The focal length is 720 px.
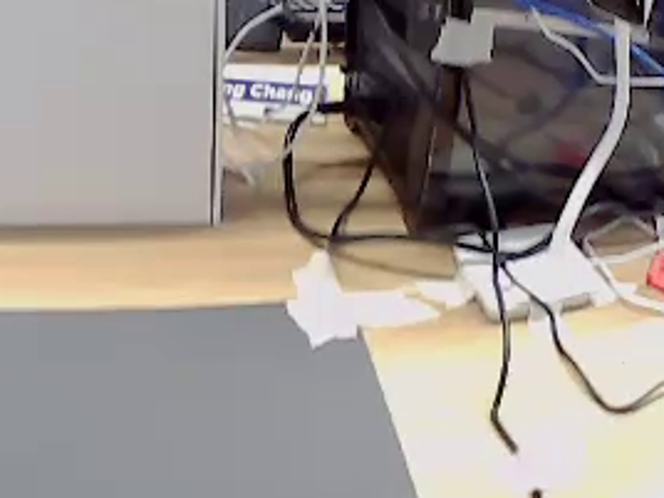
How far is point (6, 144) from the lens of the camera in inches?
17.36

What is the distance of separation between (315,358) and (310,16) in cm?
57.9

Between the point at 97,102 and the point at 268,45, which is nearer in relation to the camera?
the point at 97,102

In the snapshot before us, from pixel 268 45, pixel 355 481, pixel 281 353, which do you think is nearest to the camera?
pixel 355 481

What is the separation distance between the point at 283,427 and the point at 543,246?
244 mm

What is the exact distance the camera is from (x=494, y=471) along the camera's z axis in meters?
0.343

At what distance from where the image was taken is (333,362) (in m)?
0.407

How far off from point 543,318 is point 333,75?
426mm

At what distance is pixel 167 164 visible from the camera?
18.82 inches

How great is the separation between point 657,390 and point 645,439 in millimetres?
51

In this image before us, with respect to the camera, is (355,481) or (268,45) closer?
(355,481)

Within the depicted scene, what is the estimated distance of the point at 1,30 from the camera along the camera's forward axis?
0.391 m

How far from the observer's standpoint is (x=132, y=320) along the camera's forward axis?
1.375ft

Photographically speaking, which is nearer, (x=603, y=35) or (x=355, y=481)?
(x=355, y=481)

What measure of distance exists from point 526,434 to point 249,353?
17.8 centimetres

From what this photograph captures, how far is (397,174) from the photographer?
54.6cm

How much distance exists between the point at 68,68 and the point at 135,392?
21.1 cm

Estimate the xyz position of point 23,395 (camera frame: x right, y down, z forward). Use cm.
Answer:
(-16.7, 8.5, 35.4)

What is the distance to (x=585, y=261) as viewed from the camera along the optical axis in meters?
0.487

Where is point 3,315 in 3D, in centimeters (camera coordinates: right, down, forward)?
(-20.3, 4.6, 40.5)

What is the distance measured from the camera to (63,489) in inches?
12.05

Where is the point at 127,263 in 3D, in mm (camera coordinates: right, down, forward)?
(-138, 11, 467)

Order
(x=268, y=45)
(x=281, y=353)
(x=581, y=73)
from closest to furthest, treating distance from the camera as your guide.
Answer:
1. (x=281, y=353)
2. (x=581, y=73)
3. (x=268, y=45)
